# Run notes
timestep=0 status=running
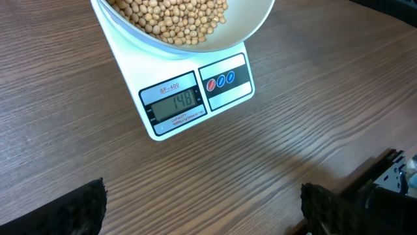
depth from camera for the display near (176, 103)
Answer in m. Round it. 0.24 metres
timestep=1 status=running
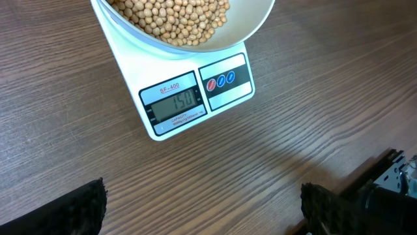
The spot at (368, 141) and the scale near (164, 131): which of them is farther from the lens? the spot at (368, 141)
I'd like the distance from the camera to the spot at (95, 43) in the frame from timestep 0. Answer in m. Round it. 0.22 metres
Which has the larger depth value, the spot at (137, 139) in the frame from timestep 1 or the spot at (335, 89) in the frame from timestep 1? the spot at (335, 89) in the frame from timestep 1
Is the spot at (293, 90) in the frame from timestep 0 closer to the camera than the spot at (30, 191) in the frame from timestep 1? no
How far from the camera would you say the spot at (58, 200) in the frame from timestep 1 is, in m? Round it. 0.07 metres
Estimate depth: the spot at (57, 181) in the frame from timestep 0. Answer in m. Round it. 0.21 metres
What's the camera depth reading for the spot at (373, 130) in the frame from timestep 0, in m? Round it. 0.43 metres
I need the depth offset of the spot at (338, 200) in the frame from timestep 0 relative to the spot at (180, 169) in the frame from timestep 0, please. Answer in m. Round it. -0.19 metres
